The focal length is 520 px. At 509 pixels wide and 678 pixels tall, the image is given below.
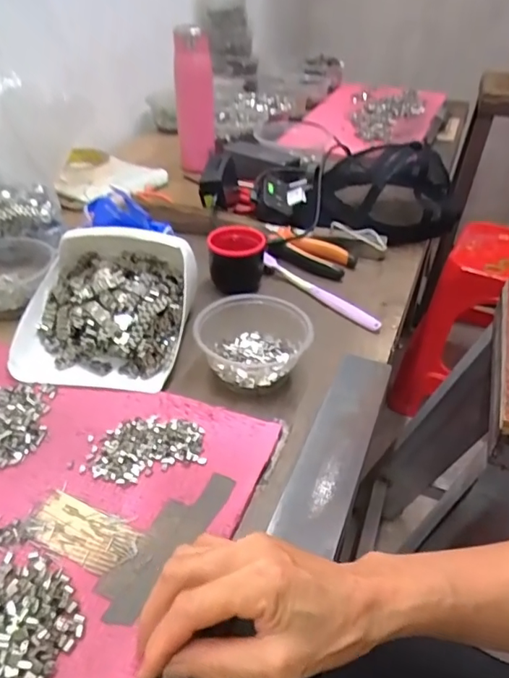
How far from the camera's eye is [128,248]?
567 millimetres

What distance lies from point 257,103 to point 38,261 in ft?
2.095

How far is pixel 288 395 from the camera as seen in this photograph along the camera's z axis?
0.477 m

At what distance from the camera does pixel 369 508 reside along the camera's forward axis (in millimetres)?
1087

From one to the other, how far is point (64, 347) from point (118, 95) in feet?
3.139

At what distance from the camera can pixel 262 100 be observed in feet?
3.470

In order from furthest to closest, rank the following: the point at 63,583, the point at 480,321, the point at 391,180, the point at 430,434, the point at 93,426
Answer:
the point at 480,321 > the point at 430,434 > the point at 391,180 > the point at 93,426 > the point at 63,583

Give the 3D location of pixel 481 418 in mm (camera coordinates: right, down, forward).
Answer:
(364, 127, 840)

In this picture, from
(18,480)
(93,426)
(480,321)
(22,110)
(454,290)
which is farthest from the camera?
(480,321)

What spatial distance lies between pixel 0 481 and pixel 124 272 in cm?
23.1

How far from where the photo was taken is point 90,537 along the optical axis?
0.356 m

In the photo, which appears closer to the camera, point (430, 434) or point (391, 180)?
point (391, 180)

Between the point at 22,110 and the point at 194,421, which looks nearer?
the point at 194,421

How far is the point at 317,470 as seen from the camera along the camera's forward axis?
0.411 metres

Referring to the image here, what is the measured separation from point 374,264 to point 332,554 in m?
0.403

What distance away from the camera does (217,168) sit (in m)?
0.721

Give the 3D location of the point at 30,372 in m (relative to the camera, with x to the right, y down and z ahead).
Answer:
(-0.204, 0.031, 0.476)

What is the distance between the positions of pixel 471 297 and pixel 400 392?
0.330 m

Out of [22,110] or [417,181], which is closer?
[22,110]

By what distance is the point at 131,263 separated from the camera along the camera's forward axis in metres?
0.537

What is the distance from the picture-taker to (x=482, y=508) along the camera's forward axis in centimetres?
57.8

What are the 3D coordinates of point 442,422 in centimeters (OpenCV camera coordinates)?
(30.9, 13.7, 86.0)

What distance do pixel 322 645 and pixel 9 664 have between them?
0.173 metres
